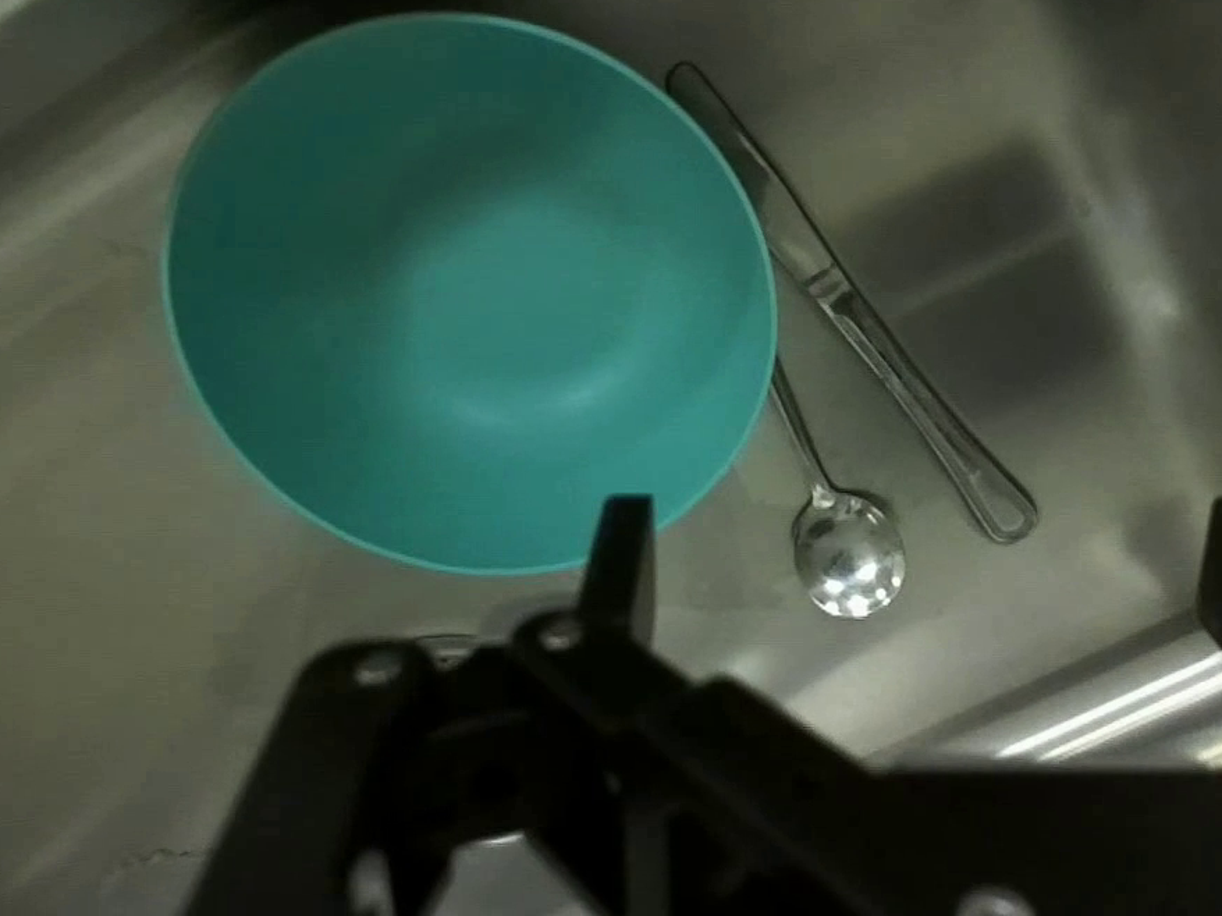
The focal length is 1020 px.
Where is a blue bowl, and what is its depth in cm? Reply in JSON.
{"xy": [468, 287], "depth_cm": 36.0}
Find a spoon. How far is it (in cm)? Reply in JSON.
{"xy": [845, 535], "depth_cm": 39.5}
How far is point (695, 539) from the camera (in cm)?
41.4
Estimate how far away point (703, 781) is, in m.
0.09
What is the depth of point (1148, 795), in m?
0.09
